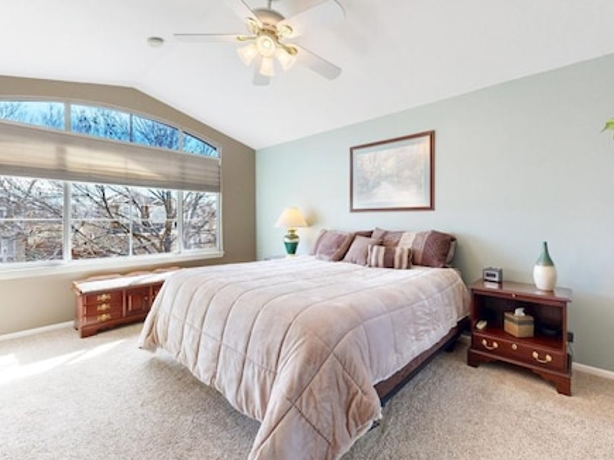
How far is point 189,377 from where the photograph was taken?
2.60m

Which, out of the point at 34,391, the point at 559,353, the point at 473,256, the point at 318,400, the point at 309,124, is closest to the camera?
the point at 318,400

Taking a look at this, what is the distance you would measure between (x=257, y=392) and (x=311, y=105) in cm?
316

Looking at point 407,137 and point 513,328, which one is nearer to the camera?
point 513,328

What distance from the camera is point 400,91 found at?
3167 mm

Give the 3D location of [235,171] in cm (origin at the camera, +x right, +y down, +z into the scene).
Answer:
(-114, -97, 526)

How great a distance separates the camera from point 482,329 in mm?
2513

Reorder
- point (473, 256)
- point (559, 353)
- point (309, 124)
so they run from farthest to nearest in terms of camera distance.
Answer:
point (309, 124) → point (473, 256) → point (559, 353)

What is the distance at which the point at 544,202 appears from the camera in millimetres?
2529

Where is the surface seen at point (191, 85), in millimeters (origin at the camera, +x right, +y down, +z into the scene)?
(-1339, -1721, 3815)

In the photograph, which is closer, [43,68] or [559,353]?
[559,353]

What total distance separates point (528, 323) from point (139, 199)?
468 cm

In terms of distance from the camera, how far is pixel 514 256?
2724 mm

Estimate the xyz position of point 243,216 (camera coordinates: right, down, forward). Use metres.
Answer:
(-1.03, -0.24, 5.42)

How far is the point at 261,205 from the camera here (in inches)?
216

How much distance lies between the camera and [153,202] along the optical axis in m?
4.60

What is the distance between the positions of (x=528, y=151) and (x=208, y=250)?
441cm

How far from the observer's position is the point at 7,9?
2478mm

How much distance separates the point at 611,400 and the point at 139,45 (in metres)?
4.82

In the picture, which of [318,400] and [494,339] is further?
[494,339]

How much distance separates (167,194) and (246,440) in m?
3.71

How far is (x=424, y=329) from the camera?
214cm

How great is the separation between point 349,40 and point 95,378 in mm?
3409
